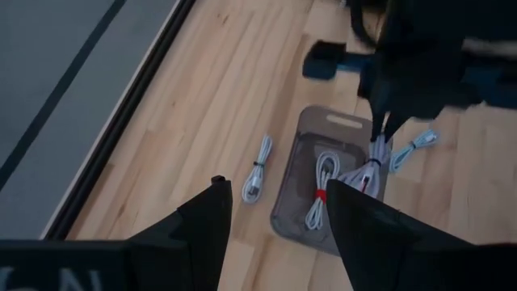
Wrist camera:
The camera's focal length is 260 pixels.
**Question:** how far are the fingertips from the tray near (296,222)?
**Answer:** I estimate 0.333 m.

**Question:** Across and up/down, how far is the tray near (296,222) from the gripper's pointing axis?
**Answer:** You'd move 0.046 m right and 0.202 m down.

